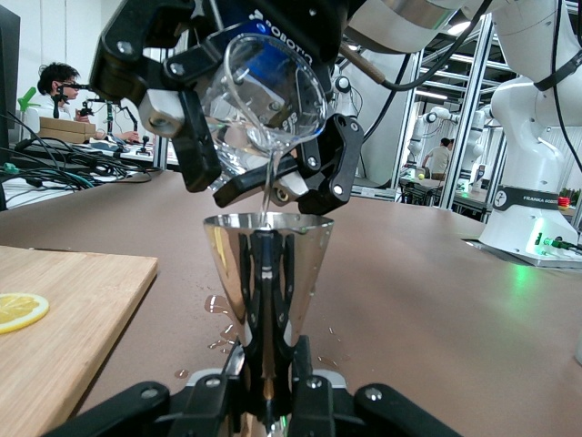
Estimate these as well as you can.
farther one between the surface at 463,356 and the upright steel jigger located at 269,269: the surface at 463,356
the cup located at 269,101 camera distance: 188 mm
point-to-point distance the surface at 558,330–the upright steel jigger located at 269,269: 467 mm
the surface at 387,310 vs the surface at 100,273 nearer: the surface at 100,273
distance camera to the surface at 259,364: 119 mm
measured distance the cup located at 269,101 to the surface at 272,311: 120 mm
